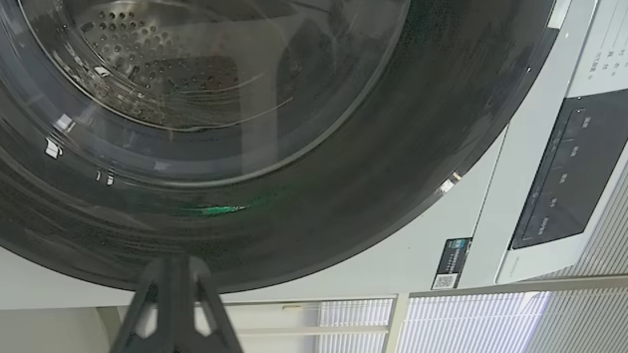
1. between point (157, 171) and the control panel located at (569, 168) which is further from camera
control panel located at (569, 168)
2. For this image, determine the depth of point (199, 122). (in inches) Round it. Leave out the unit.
16
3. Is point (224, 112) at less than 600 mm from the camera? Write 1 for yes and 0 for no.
1
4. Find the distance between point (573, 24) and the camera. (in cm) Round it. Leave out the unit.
40
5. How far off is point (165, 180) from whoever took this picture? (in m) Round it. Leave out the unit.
0.40
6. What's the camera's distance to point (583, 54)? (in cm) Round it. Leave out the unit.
42
